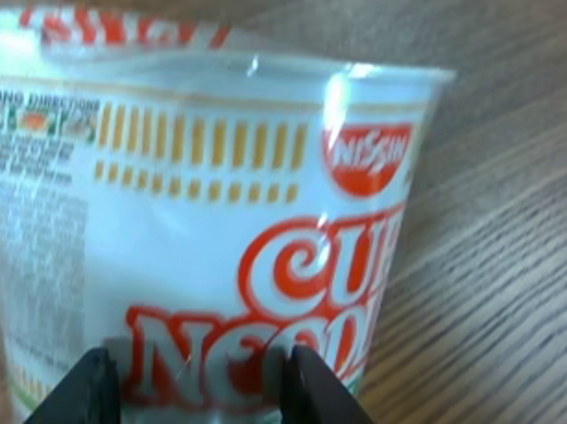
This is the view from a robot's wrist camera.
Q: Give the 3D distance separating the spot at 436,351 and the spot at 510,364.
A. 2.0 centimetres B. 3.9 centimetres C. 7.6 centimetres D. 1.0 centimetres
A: B
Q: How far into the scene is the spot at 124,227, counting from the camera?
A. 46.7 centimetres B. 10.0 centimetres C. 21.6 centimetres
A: B
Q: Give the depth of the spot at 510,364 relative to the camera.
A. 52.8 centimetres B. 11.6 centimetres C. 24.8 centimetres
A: C
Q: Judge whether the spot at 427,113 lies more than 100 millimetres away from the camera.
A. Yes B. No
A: A
